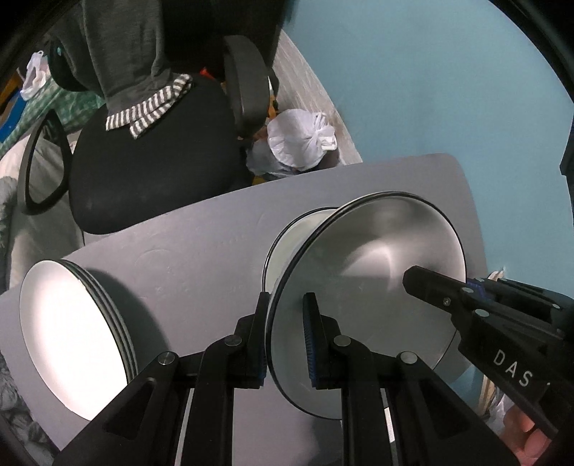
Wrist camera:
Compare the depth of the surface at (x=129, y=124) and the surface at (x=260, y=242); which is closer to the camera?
The surface at (x=260, y=242)
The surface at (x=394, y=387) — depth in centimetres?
5.4 centimetres
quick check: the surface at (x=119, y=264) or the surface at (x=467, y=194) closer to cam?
The surface at (x=119, y=264)
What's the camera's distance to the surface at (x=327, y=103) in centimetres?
58.3 centimetres
